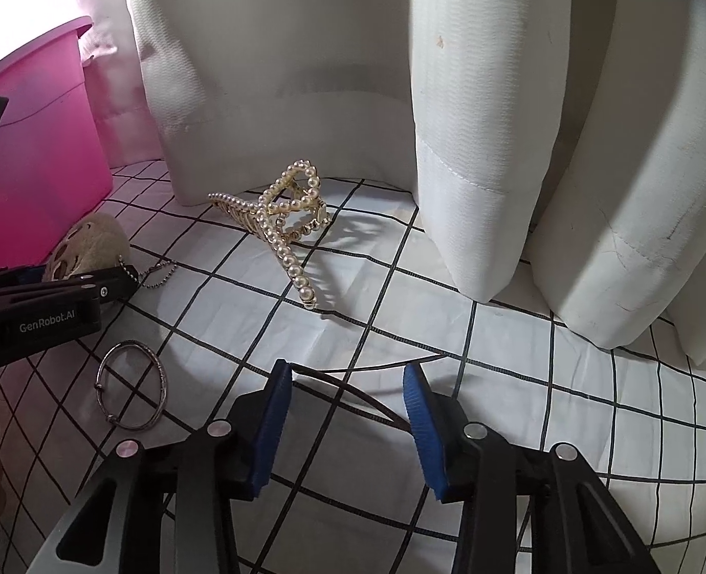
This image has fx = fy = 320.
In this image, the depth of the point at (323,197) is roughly 8 inches.
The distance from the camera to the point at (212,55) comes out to 5 inches.
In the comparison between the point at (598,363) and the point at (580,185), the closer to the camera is the point at (580,185).
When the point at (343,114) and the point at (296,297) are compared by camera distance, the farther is the point at (343,114).
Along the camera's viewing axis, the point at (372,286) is 6 inches out.
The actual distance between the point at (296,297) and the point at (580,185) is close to 6 inches.
